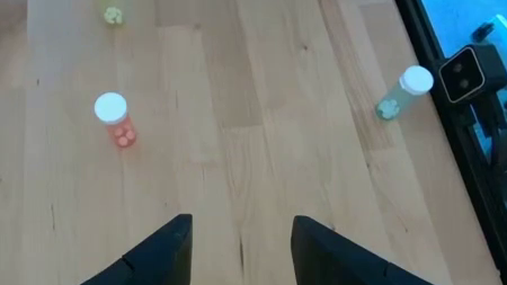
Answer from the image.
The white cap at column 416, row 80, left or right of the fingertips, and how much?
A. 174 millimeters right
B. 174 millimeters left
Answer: A
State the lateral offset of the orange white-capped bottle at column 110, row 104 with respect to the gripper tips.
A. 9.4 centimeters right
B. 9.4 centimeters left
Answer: B
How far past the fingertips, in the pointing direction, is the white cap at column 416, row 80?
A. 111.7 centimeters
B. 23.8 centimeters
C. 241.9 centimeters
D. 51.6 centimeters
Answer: B
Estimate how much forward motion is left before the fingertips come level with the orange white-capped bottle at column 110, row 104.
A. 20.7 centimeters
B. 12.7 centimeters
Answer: A
